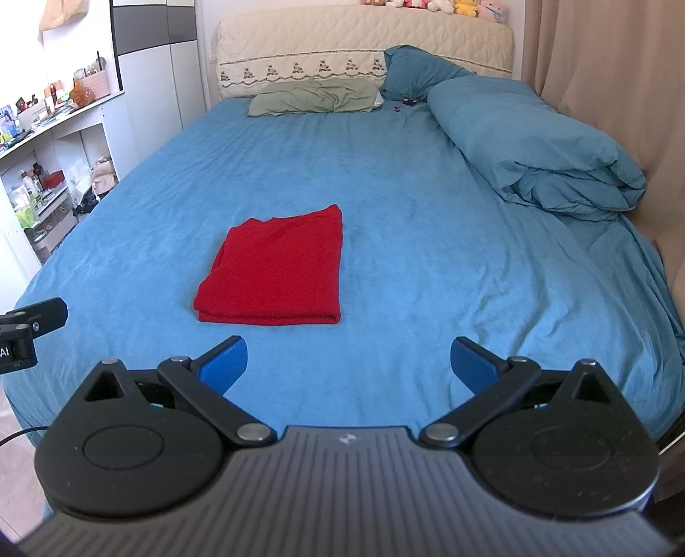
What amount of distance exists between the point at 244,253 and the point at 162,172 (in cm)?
67.7

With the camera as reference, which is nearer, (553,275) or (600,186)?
(553,275)

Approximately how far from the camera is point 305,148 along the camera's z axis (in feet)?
3.485

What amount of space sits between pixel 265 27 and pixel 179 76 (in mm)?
574

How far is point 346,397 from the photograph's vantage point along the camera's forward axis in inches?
14.76

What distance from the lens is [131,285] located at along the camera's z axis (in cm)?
52.1

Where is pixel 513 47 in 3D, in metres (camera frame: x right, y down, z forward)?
(0.955, -1.297, 1.316)

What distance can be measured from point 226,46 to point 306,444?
6.932 feet

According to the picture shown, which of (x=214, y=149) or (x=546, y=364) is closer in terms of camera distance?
(x=546, y=364)

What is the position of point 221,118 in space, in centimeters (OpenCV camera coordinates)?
(-66.3, -80.2, 142.8)

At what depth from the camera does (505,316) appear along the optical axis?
467 millimetres

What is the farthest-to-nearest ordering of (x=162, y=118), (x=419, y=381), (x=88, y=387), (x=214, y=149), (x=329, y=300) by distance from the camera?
(x=162, y=118), (x=214, y=149), (x=329, y=300), (x=419, y=381), (x=88, y=387)

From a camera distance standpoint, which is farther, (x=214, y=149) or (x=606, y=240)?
(x=214, y=149)

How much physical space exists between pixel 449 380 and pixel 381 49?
173.2 centimetres

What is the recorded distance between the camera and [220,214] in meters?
0.719

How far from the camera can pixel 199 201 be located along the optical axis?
78.0cm

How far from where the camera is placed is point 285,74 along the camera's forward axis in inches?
61.00

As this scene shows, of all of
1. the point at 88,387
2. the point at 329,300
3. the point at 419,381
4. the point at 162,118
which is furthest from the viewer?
the point at 162,118

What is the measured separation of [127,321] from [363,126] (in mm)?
1172

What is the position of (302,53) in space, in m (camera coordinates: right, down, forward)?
(-0.259, -1.233, 1.478)

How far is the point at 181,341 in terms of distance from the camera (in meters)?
0.432

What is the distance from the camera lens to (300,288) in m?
0.511

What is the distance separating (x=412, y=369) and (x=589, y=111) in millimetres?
902
